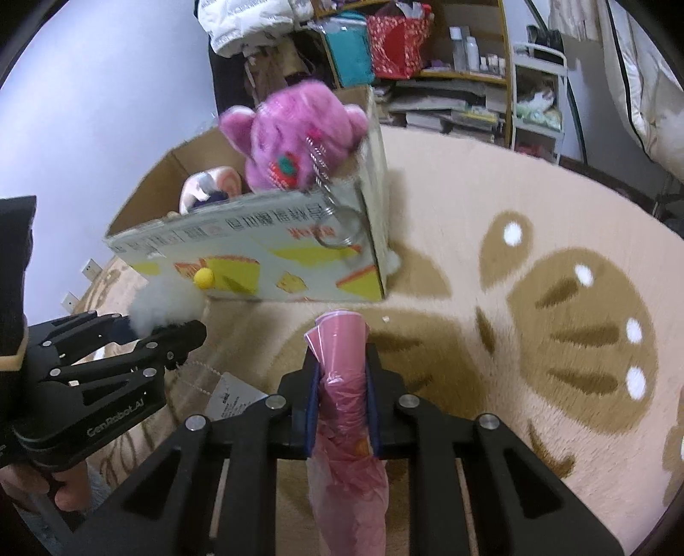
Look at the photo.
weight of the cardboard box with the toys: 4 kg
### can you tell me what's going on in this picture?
a gripper is holding a rolled-up pink plastic bag over a beige surface with brown paw-like patterns, with a cardboard box of plush toys and another robot arm nearby.

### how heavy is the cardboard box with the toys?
4 kg

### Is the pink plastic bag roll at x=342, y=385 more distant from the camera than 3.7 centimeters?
yes

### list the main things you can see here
pink plastic roll, cardboard box, pink plush toy, white pom-pom, black grippers, patterned blanket, shelves

